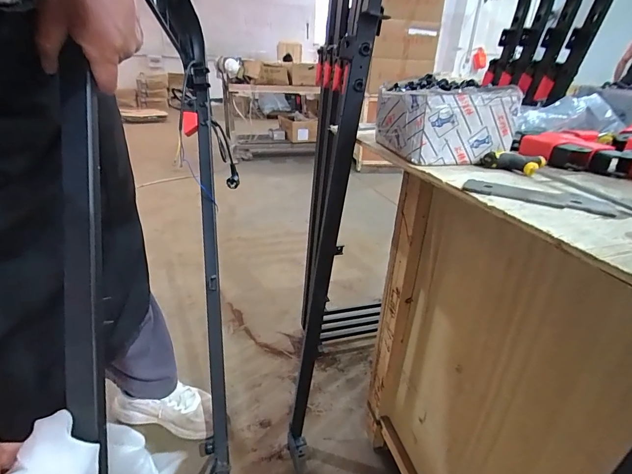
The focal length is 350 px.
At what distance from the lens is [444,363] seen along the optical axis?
0.594 m

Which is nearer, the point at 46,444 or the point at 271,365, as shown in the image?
the point at 46,444

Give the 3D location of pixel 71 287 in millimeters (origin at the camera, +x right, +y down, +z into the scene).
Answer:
(-235, 49, 333)

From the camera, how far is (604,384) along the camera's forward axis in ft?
1.157

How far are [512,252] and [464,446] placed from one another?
34.5cm

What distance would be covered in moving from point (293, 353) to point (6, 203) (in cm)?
87.6

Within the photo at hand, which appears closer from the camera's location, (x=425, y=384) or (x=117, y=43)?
(x=117, y=43)

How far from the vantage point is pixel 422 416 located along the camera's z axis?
2.186 feet

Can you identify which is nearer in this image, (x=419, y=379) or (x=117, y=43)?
(x=117, y=43)

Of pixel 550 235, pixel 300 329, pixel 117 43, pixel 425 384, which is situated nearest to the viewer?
pixel 550 235

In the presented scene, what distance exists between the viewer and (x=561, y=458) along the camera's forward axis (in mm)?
422

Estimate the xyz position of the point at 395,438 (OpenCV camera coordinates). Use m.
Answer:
(0.171, 0.437, 0.749)

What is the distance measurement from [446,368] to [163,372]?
0.672 m

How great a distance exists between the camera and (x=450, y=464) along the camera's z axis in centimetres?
59.4

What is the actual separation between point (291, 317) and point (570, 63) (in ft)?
3.460

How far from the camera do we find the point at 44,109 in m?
0.422

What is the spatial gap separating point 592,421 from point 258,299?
1.121 metres

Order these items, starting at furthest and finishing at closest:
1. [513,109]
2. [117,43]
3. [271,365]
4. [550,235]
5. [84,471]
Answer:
[271,365] > [513,109] > [117,43] > [84,471] > [550,235]

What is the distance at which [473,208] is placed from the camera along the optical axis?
0.490 m

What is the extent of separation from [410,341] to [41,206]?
64.4 cm

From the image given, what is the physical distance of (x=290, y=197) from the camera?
2433 millimetres

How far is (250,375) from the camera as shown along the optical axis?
105.1 cm

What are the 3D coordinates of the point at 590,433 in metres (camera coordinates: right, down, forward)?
(0.305, 0.218, 0.385)
